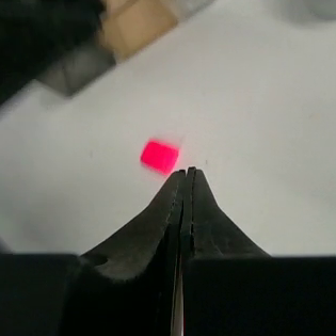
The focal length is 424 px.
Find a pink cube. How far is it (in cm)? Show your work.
Location: (160, 155)
Edges: (152, 171), (167, 141)
Size in the image = √((167 − 152)² + (171 − 141)²) = 34 px
Real size ≈ 3.1 cm
Depth = focal length × real size ÷ size in the image = 424 × 3.1 ÷ 34 = 38.7 cm
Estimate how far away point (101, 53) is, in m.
0.44
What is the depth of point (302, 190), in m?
0.34
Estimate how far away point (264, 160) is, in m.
0.36
